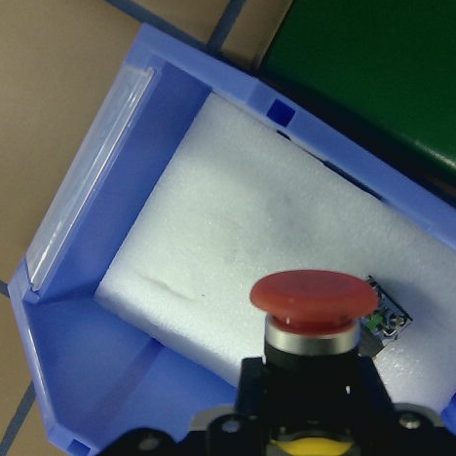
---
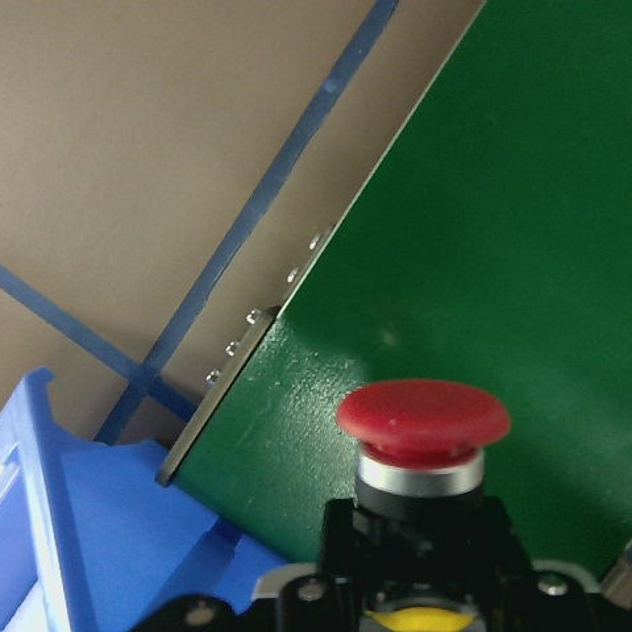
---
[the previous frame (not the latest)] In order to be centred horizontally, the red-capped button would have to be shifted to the left.
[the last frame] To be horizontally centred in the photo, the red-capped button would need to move left.
